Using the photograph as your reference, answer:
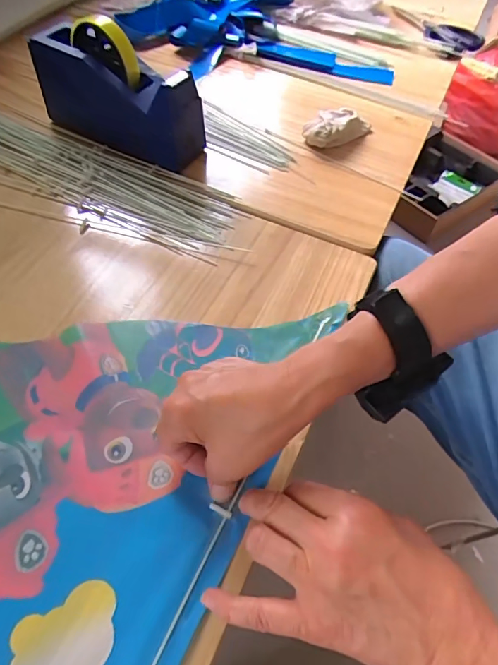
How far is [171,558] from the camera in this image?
30.7 centimetres

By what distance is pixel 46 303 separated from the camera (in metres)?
0.43

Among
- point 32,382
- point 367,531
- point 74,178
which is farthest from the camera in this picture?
point 74,178

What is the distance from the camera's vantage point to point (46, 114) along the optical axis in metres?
0.58

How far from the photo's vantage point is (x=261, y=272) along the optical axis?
452 mm

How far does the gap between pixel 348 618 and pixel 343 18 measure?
0.86 metres

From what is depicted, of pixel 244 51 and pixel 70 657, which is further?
pixel 244 51

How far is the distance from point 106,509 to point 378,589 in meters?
0.19

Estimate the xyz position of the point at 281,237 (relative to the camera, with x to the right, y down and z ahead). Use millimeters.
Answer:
(35, -104, 485)

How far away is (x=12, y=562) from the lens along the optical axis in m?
0.30

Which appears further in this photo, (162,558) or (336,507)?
(162,558)

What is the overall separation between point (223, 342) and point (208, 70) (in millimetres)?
477

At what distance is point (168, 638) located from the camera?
278 mm

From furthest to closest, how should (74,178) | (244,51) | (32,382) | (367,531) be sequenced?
(244,51) → (74,178) → (32,382) → (367,531)

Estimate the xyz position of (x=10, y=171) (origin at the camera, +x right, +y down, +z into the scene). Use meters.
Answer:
(-0.280, -0.188, 0.521)

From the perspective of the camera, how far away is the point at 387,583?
0.23 m

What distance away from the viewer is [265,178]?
0.53 meters

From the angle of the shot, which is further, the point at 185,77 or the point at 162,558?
the point at 185,77

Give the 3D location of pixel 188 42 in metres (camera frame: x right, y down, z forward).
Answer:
(-0.095, -0.456, 0.699)

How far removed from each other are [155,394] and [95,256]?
173 millimetres

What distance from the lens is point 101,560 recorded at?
30.4 cm

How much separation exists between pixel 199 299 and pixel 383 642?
12.05 inches

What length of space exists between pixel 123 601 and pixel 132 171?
0.43 m
